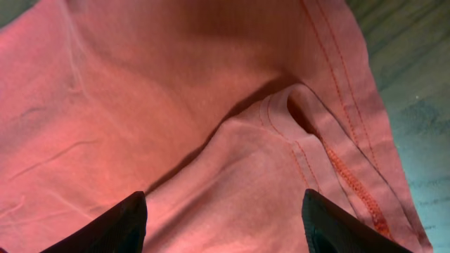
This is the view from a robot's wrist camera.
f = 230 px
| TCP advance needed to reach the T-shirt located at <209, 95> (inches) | 2.7 |
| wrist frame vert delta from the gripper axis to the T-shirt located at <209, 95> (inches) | 1.1 up |
